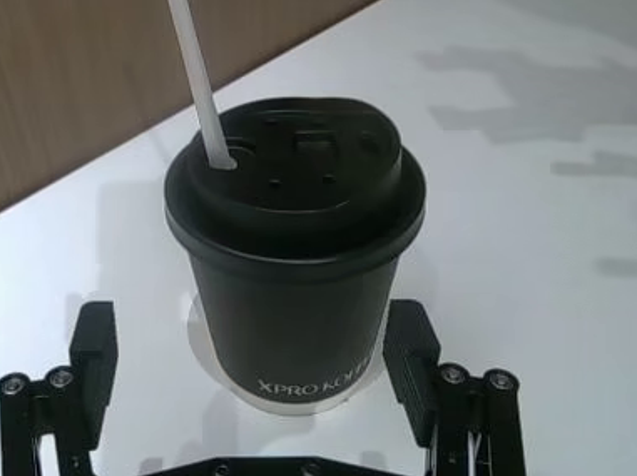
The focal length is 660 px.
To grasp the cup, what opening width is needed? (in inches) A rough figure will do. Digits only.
3

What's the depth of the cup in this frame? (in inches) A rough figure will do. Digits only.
8

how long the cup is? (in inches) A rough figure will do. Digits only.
5

